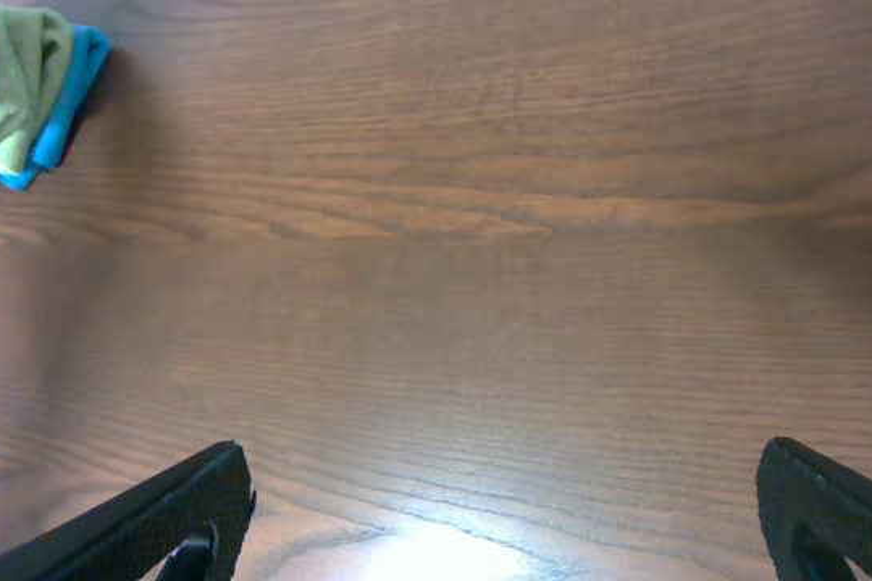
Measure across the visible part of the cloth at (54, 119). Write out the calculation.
Actual span ≈ 16.2 cm
Edges: (20, 189), (98, 31)
Span in the image = sqrt((98 - 20)^2 + (189 - 31)^2) = 176 px
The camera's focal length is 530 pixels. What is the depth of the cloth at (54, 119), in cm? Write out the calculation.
Depth = focal length * actual span / span in the image = 530 * 16.2 / 176 = 48.8 cm
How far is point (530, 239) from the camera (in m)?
0.316
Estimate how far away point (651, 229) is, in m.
0.294
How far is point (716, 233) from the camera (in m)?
0.283
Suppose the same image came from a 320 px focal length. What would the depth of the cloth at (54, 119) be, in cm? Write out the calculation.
Depth = focal length * actual span / span in the image = 320 * 16.2 / 176 = 29.5 cm
